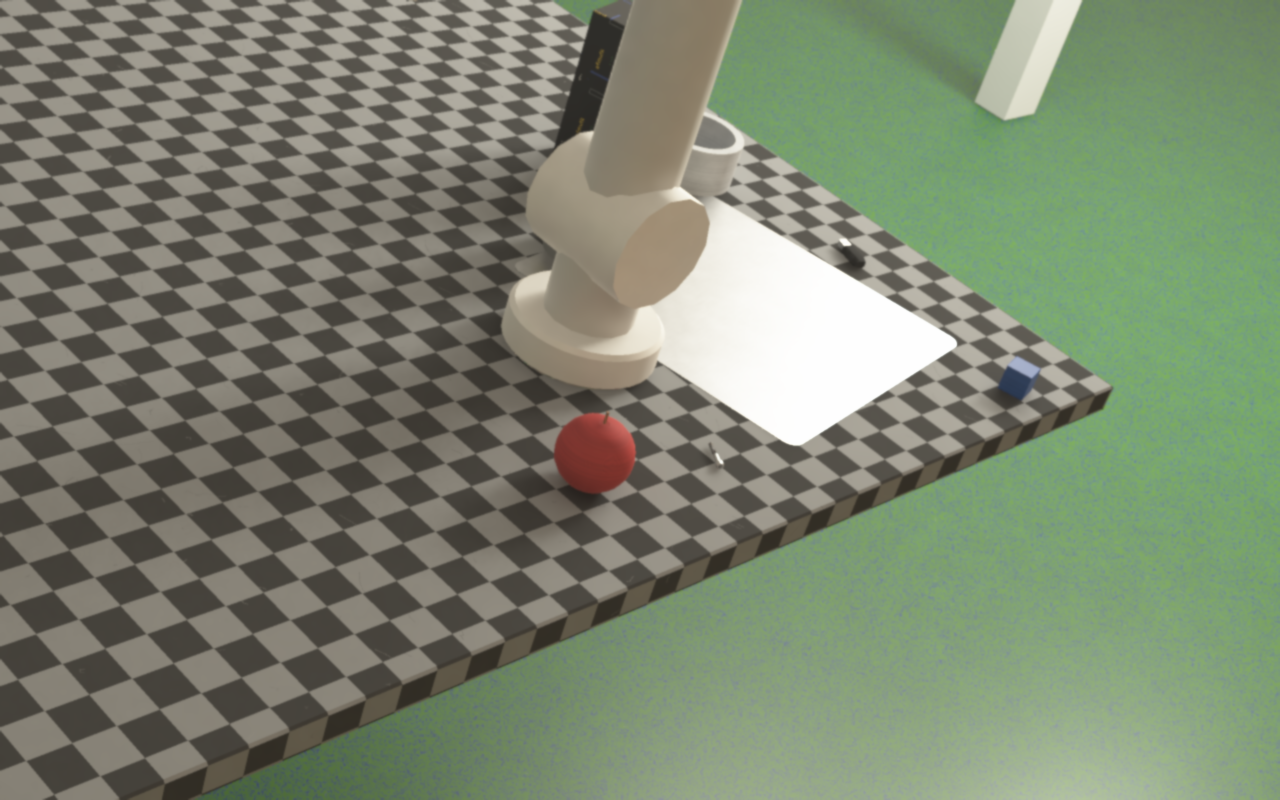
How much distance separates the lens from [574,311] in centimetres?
164.2

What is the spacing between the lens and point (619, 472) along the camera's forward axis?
1.51 meters

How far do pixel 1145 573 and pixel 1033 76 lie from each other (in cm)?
153.6

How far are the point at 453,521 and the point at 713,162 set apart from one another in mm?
645

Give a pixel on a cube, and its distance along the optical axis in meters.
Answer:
(1019,378), 1.830 meters

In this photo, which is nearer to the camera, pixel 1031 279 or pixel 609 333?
pixel 609 333

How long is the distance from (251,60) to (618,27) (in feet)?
1.21

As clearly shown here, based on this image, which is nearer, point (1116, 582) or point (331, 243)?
point (331, 243)

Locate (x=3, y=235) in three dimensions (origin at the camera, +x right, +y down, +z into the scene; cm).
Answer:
(-50.2, -13.0, 160.1)

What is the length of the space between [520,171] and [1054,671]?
3.621ft

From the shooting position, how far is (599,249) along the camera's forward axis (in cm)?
158.4

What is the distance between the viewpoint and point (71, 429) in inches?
56.04

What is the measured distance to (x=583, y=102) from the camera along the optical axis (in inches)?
76.12

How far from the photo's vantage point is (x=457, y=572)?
141.1 cm

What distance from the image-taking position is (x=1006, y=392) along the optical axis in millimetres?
1841

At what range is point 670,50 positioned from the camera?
1517 mm

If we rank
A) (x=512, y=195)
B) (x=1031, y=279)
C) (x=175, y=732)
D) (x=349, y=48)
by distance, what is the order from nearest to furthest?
(x=175, y=732), (x=512, y=195), (x=349, y=48), (x=1031, y=279)

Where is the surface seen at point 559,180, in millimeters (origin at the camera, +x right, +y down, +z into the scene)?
(-64, -174, 1610)
